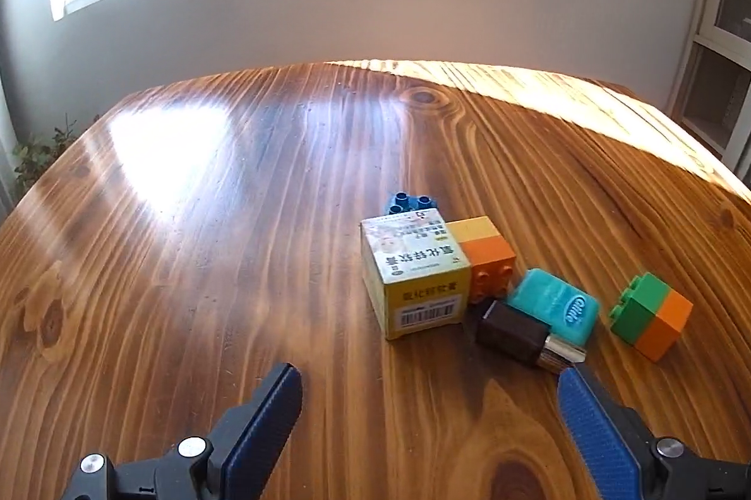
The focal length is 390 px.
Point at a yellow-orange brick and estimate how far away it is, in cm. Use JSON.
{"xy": [484, 252], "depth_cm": 21.4}
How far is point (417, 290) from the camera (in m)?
0.184
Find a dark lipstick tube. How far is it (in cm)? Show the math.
Pixel: (518, 338)
Opposite edges: (518, 360), (536, 318)
Span in pixels = √((536 - 518)² + (360 - 318)²) = 46 px
True span ≈ 2.4 cm
Depth = focal length · true span / span in pixels = 390 · 2.4 / 46 = 20.3 cm
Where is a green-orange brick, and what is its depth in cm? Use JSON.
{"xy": [647, 314], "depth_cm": 19.4}
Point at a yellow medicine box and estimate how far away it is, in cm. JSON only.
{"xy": [417, 274], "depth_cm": 18.1}
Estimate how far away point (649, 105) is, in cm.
58.3
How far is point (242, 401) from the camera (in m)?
0.171
